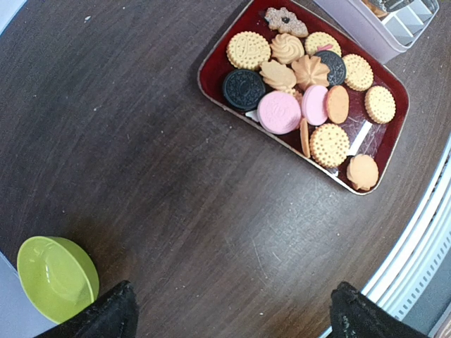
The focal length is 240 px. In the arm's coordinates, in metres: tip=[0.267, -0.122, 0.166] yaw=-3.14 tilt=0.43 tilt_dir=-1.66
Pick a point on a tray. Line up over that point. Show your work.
Tray: at (375, 140)
Where the gripper would land: (227, 225)
Error right in the picture ≈ 0.182 m
Error up in the picture ≈ 0.099 m
Picture right, in the arm's axes = (cos(yaw), sin(yaw)) = (cos(-3.14), sin(-3.14)) = (-1.000, -0.002)
Picture up, in the arm's axes = (-sin(yaw), cos(yaw)) = (0.002, -1.000)
Move = error right × picture right + error up × picture up = 0.182 × (-1.000, -0.002) + 0.099 × (0.002, -1.000) = (-0.182, -0.099) m
Target = tip + move = (0.267, -0.122) + (-0.182, -0.099) = (0.085, -0.221) m
Length of the move = √((-0.182)² + (-0.099)²) = 0.207 m
Lined up already (within 0.02 m)? 0.207 ≥ 0.02, so no
